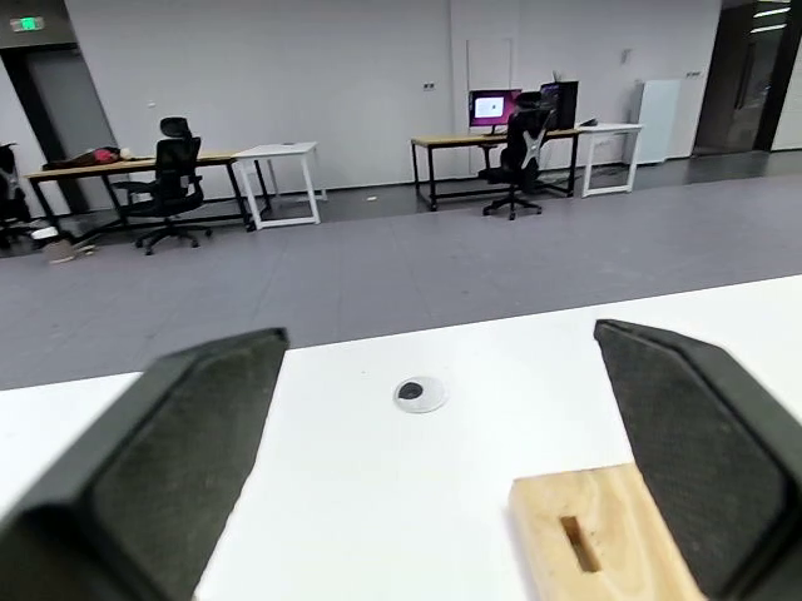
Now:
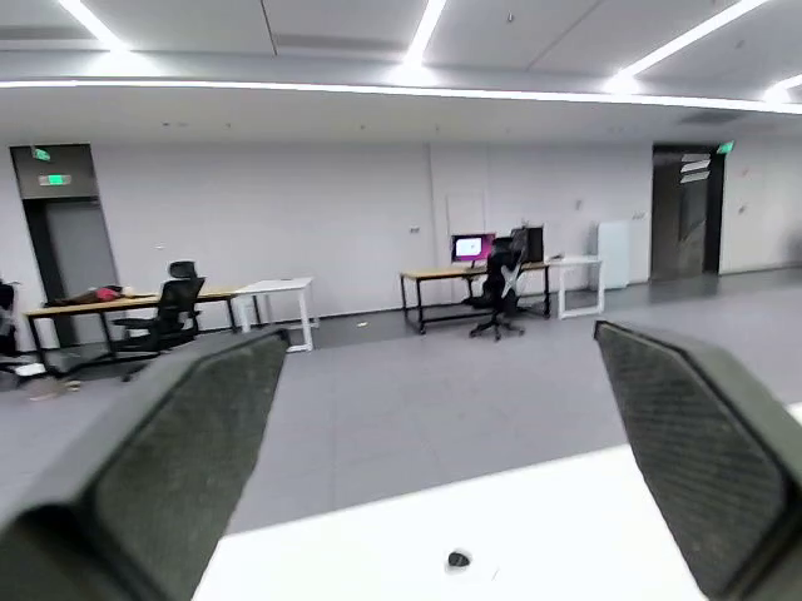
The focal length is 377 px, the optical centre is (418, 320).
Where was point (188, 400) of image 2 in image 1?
on the gripper
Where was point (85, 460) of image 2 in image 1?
on the gripper
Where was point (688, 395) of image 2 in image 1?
on the gripper
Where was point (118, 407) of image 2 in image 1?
on the gripper
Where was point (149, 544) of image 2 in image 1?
on the gripper
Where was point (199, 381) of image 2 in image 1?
on the gripper
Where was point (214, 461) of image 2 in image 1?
on the gripper
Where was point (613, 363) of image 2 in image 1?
on the gripper
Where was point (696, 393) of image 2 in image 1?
on the gripper
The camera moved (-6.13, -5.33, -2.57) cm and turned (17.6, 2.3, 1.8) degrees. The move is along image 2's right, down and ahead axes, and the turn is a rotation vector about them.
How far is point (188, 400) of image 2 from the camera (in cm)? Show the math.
Match in image 1: it moves with the camera, so can't triangulate
Depth ≈ 6.2 cm
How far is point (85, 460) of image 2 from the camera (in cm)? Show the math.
Match in image 1: it moves with the camera, so can't triangulate
Depth ≈ 4.9 cm
